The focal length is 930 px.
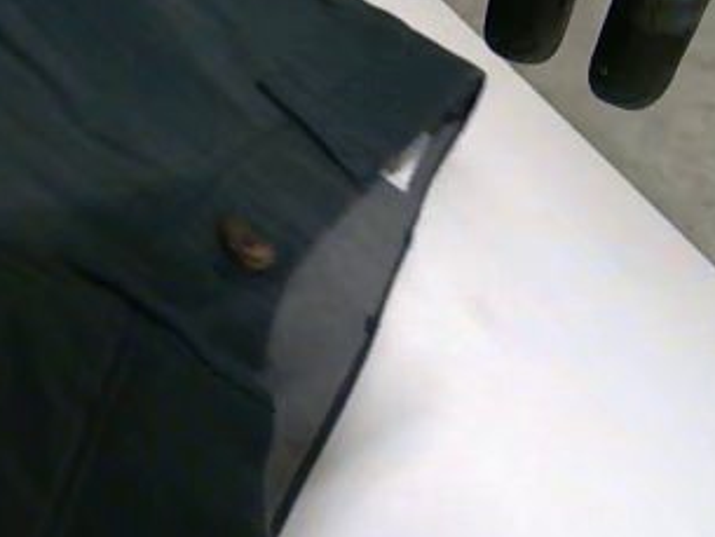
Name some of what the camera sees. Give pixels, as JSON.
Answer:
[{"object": "brown button", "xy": [247, 242]}]

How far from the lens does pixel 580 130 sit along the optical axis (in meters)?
0.689

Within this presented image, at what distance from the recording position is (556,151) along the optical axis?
0.614 metres

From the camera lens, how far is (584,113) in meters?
0.685

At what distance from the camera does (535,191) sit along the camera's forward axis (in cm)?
54.0

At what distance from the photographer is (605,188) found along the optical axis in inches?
24.40
